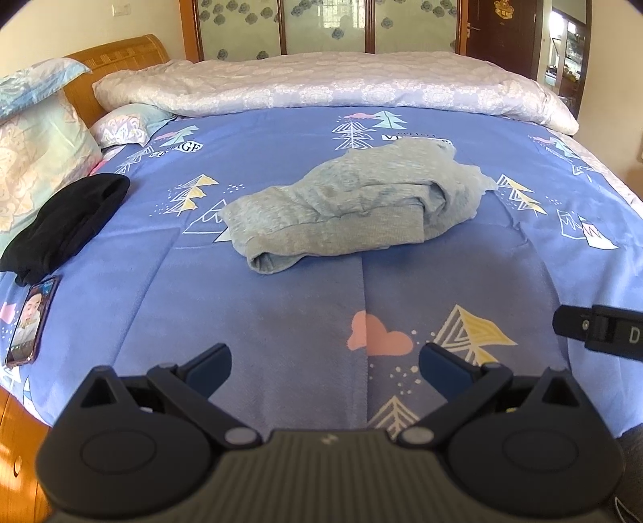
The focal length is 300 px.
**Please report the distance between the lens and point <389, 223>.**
Approx. 30.5 cm.

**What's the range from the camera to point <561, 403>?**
Approx. 6.6 cm.

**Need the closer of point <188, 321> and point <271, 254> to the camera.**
Point <188, 321>.

